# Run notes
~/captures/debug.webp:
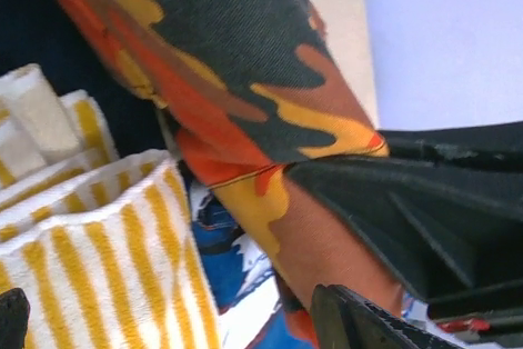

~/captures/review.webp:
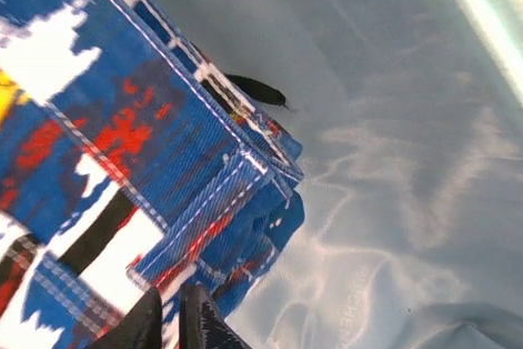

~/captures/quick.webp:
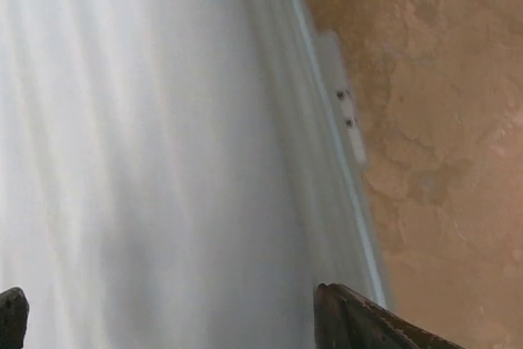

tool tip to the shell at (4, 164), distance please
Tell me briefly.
10.3 cm in a straight line.

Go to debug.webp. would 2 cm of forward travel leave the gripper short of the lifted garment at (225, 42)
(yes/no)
yes

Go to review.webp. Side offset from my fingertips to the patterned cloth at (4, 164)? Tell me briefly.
Something like 5.6 cm left.

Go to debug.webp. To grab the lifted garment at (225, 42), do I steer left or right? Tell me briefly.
Right for the lifted garment at (225, 42).

